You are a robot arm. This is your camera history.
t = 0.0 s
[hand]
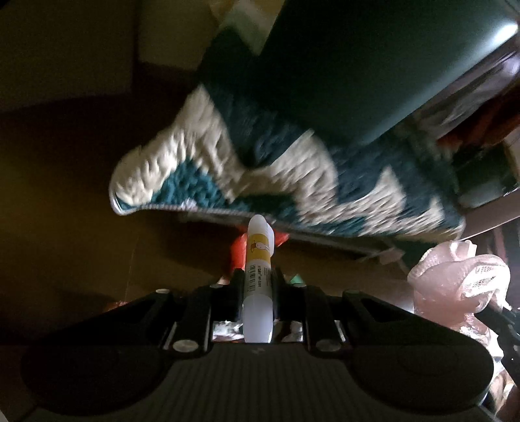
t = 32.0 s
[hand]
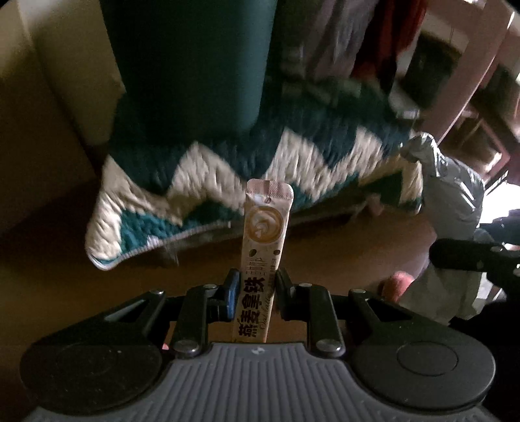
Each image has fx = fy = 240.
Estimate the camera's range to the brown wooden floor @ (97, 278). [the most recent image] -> Roughly 23.6 in
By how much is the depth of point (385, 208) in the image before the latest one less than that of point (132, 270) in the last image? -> 10.7 in
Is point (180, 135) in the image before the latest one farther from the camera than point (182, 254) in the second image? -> Nope
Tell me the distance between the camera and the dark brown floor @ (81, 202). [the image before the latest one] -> Roughly 19.9 in
